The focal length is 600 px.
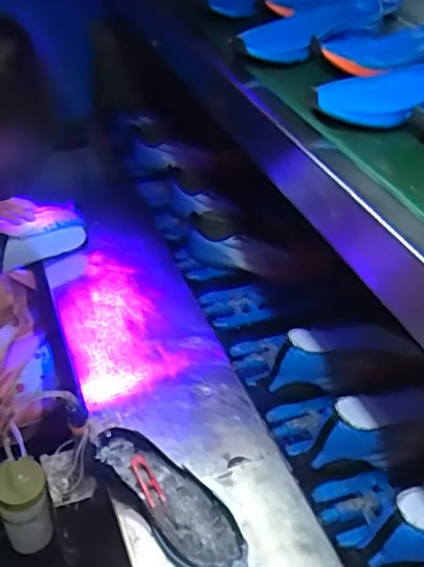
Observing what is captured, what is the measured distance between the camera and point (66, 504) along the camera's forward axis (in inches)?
32.74

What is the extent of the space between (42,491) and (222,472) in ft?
0.85

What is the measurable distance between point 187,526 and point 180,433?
6.02 inches

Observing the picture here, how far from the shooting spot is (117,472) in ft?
2.54

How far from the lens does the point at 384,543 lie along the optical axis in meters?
0.73

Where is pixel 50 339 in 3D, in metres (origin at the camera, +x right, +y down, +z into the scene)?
(-0.329, 0.113, 1.204)

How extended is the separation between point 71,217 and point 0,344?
279 millimetres

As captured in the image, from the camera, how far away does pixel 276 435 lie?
3.052 ft

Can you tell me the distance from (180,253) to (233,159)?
1.171ft

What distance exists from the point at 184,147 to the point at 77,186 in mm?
309

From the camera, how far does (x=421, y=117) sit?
70.9cm

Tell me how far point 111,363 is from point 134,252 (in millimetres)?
279

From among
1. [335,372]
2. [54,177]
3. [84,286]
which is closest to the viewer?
[335,372]

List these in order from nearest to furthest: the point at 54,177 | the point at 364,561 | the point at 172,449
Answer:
the point at 364,561 → the point at 172,449 → the point at 54,177

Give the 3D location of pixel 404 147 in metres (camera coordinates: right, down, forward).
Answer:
(0.229, -0.162, 0.751)

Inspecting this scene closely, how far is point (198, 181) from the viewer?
5.062 ft

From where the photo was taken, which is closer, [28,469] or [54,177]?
[28,469]

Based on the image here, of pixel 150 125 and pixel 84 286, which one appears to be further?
pixel 150 125

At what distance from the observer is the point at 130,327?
3.431 feet

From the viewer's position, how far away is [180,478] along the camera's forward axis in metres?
0.79

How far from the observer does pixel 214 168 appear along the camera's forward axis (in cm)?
151.6

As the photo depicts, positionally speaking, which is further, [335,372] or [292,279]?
[292,279]

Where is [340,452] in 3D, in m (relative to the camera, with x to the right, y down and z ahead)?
(0.176, 0.233, 0.846)
